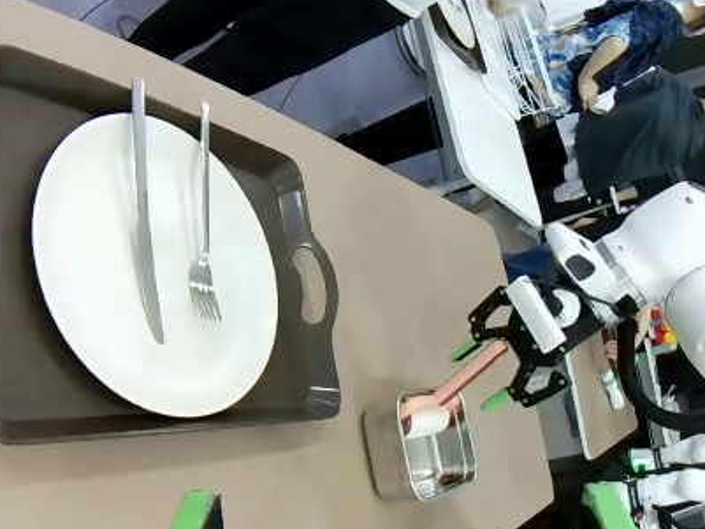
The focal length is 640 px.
Find the distance between pixel (322, 139) and the camera.
A. 1611 mm
B. 825 mm
B
Is pixel (319, 116) nearer to the camera than pixel (204, 380), or the other way round?
A. pixel (204, 380)
B. pixel (319, 116)
A
Say whether the plate at (97, 273) is located less than 1000 mm from the camera that shot this.
A. No
B. Yes
B
Can you tell if pixel (333, 396) is closer to the camera than pixel (456, 144)?
A. Yes
B. No
A
